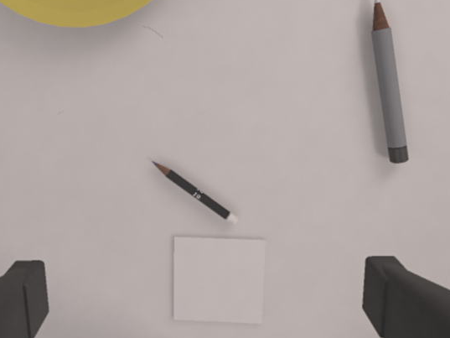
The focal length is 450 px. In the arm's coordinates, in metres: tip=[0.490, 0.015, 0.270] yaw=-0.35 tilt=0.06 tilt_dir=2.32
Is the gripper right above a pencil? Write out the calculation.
Pencil: at (197, 194)
Spot straight below the gripper: (217, 149)
Gap right in the picture ~ -0.017 m
Gap up in the picture ~ -0.036 m
Picture right, in the arm's axes = (cos(yaw), sin(yaw)) = (cos(-0.35), sin(-0.35)) = (0.939, -0.343)
Picture up, in the arm's axes = (-sin(yaw), cos(yaw)) = (0.343, 0.939)
Move = gap right * picture right + gap up * picture up = -0.017 * (0.939, -0.343) + (-0.036) * (0.343, 0.939) = (-0.028, -0.028) m
Goal = tip + move = (0.490, 0.015) + (-0.028, -0.028) = (0.462, -0.013) m
Distance to move = sqrt((-0.028)**2 + (-0.028)**2) = 0.040 m
Lined up (within 0.02 m)? 0.040 >= 0.02, so no
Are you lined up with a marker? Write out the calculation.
Marker: at (389, 85)
Spot straight below the gripper: (217, 149)
Gap right in the picture ~ 0.131 m
Gap up in the picture ~ 0.050 m
Picture right, in the arm's axes = (cos(yaw), sin(yaw)) = (cos(-0.35), sin(-0.35)) = (0.939, -0.343)
Picture up, in the arm's axes = (-sin(yaw), cos(yaw)) = (0.343, 0.939)
Move = gap right * picture right + gap up * picture up = 0.131 * (0.939, -0.343) + 0.050 * (0.343, 0.939) = (0.140, 0.002) m
Goal = tip + move = (0.490, 0.015) + (0.140, 0.002) = (0.630, 0.017) m
Distance to move = sqrt(0.140**2 + 0.002**2) = 0.140 m
Lined up (within 0.02 m)? 0.140 >= 0.02, so no
